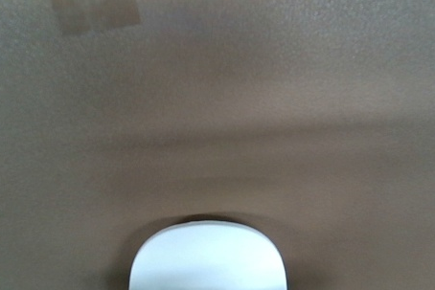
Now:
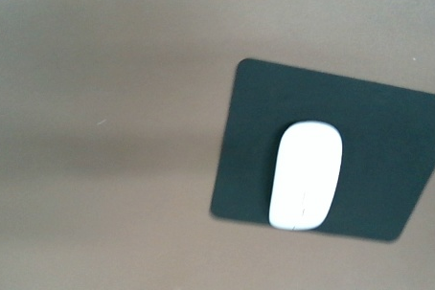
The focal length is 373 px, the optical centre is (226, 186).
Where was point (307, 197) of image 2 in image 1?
out of view
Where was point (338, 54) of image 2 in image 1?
out of view
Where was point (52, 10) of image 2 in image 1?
[115, 132]
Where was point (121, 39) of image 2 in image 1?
[268, 180]
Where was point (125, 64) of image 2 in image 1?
[270, 227]
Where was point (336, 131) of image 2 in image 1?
out of view
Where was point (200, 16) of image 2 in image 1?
out of view
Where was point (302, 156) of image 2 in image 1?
out of view
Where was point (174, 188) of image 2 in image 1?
out of view
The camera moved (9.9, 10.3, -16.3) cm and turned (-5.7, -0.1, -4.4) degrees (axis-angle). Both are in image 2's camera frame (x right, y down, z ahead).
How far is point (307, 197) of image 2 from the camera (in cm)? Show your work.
In image 1: out of view, so can't triangulate
Depth by eye ≈ 34.6 cm
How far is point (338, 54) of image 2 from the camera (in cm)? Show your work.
In image 1: out of view, so can't triangulate
Depth by eye ≈ 30.4 cm
